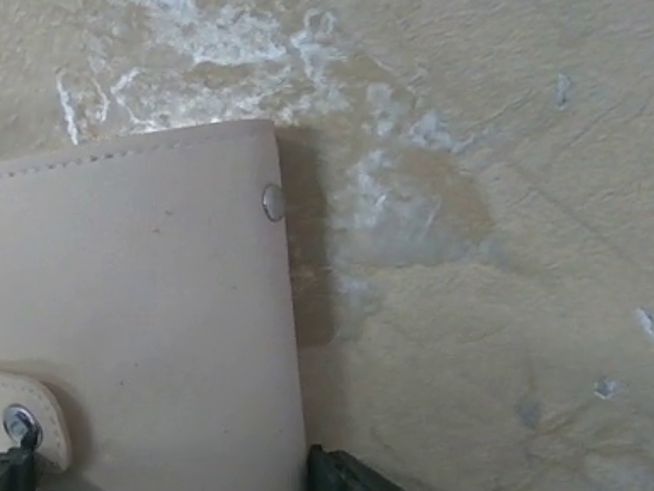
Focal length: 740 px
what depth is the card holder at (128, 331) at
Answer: roughly 13.6 centimetres
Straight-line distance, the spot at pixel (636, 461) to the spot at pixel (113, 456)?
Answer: roughly 9.8 centimetres
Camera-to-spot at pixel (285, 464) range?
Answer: roughly 14.3 centimetres
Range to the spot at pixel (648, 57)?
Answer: roughly 14.1 centimetres
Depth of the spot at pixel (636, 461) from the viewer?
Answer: roughly 14.5 centimetres
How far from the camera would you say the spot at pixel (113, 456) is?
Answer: roughly 13.9 centimetres
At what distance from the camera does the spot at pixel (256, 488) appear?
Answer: roughly 14.2 centimetres
